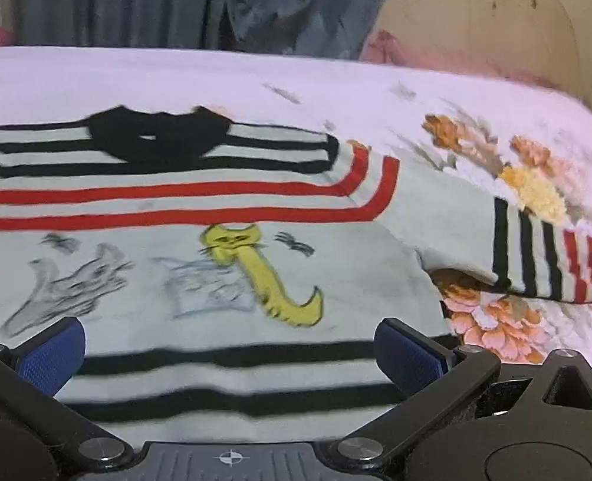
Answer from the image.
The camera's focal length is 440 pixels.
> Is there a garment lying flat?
Yes, a garment is lying flat on the flowered cloth.
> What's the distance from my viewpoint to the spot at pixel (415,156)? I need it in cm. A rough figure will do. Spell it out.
fifty-four centimetres
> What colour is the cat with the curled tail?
Yellow
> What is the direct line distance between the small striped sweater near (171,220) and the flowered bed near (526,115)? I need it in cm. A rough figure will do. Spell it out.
seventy centimetres
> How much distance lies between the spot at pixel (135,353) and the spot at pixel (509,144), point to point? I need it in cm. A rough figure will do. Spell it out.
sixty-two centimetres
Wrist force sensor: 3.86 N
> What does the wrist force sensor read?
3.86 N
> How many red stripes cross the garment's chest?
Two red stripes
